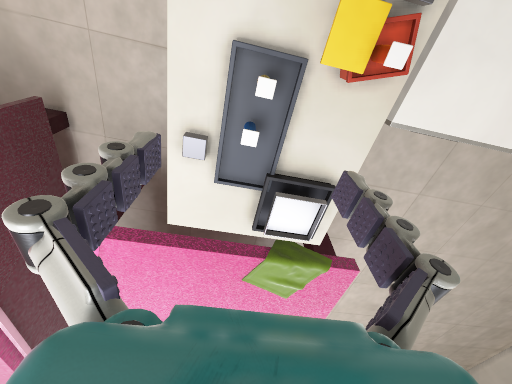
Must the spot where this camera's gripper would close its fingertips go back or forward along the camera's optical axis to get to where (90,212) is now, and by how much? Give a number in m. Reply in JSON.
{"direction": "back", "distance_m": 0.070}

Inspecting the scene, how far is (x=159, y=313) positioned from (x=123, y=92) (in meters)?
1.074

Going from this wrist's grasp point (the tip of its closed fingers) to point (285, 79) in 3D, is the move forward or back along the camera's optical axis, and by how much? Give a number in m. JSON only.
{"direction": "forward", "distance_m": 0.326}

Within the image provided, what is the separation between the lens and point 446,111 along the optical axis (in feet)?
2.277

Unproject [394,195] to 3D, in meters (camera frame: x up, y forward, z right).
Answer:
(-0.024, 1.546, 0.940)

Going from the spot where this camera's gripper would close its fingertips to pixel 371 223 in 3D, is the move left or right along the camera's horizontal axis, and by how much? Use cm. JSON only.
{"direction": "right", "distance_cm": 6.0}

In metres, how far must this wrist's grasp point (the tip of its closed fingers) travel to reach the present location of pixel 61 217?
0.100

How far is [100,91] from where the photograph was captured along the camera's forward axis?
115.0 cm

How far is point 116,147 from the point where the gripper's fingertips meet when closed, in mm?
77

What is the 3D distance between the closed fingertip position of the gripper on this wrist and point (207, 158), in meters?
0.454

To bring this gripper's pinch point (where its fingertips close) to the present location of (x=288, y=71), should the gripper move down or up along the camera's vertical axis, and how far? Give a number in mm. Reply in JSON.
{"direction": "up", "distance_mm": 231}

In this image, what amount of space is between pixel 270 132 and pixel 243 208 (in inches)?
9.58

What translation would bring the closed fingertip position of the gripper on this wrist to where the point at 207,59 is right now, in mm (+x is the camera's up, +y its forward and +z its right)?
(251, 310, -96)

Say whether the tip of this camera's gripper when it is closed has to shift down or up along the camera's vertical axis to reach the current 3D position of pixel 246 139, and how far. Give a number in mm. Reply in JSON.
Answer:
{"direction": "up", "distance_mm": 93}

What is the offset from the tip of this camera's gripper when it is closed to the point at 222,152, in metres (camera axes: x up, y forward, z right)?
(0.082, 0.415, -0.081)

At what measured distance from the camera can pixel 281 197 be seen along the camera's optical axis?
56.1 cm

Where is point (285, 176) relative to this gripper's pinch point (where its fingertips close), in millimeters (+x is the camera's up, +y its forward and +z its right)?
(25, 445, 79)

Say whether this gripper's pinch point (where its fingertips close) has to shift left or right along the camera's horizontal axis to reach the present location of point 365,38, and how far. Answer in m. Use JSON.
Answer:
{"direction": "right", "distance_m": 0.189}

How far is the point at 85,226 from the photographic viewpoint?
8.0 centimetres

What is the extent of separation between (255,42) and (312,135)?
0.766 ft
